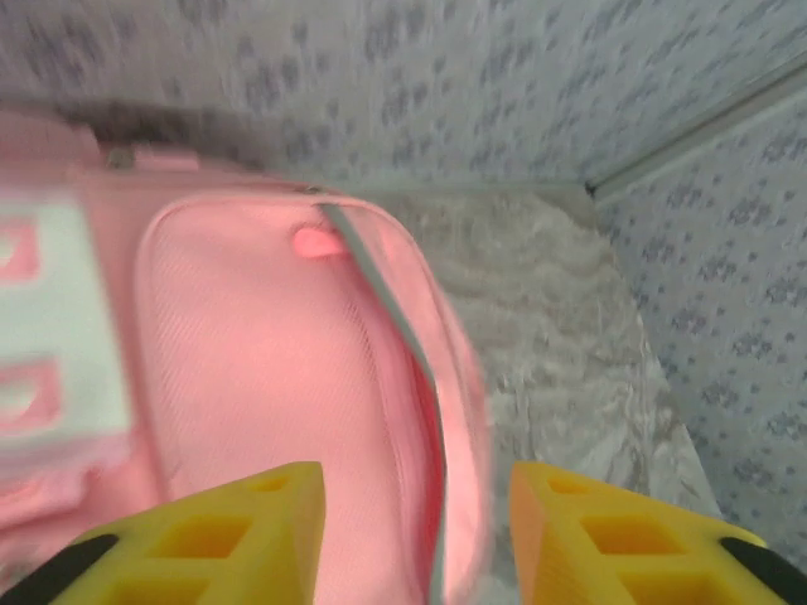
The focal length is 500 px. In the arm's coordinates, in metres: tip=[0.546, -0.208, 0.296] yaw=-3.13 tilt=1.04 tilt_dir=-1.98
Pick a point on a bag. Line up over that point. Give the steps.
Bag: pixel (254, 354)
Where the gripper would land: (218, 518)
Offset right in the picture ≈ 0.004 m
Offset up in the picture ≈ 0.069 m
Picture right, in the arm's axes = (cos(yaw), sin(yaw)) = (cos(-3.13), sin(-3.13)) = (-1.000, -0.012)
Picture up, in the arm's axes = (-sin(yaw), cos(yaw)) = (0.012, -1.000)
Move = offset right × picture right + offset up × picture up = 0.004 × (-1.000, -0.012) + 0.069 × (0.012, -1.000) = (-0.003, -0.069) m
Target = tip + move = (0.546, -0.208) + (-0.003, -0.069) = (0.543, -0.277) m
Length of the move = √((-0.003)² + (-0.069)²) = 0.069 m
Lined up before moving (within 0.02 m)? 0.069 ≥ 0.02, so no
